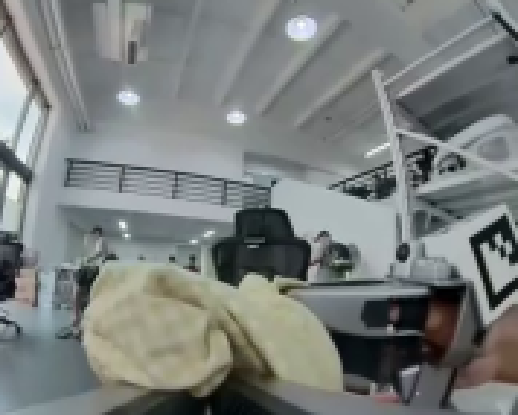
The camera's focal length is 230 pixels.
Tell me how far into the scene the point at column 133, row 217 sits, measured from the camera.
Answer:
6.03 m.
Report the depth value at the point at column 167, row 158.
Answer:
6.40 m.
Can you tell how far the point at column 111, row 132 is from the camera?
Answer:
5.85 m.
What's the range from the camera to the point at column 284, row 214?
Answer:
1.22 m.
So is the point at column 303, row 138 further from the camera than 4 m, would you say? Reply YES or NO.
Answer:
YES.
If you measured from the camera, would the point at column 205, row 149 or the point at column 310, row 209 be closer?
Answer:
The point at column 310, row 209.
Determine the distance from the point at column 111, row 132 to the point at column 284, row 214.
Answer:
6.68 m.
